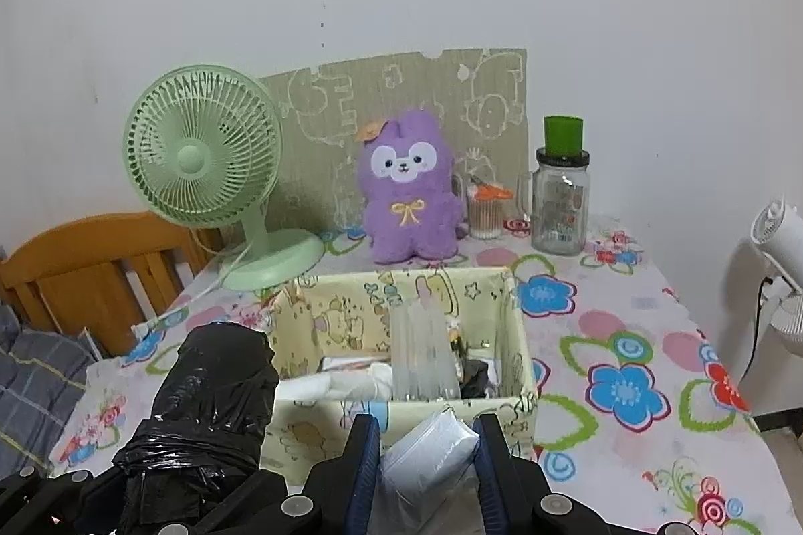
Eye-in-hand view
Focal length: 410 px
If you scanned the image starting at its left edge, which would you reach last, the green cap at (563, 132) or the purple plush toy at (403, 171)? the green cap
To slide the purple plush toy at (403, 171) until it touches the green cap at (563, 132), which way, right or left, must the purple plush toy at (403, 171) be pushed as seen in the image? right
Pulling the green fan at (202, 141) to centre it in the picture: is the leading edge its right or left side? right
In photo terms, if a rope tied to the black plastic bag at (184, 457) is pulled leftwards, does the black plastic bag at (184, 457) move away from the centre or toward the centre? away from the centre
